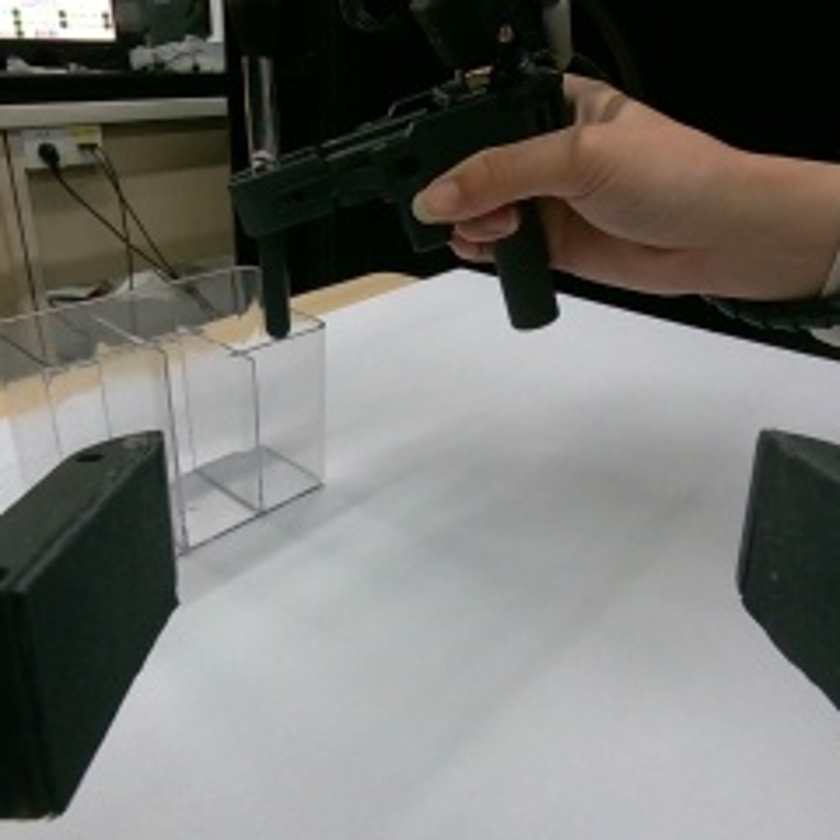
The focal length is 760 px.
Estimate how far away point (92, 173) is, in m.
1.700
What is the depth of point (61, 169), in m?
1.654
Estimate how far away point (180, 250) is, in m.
1.908
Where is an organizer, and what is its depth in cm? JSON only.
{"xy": [155, 358], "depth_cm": 28.4}
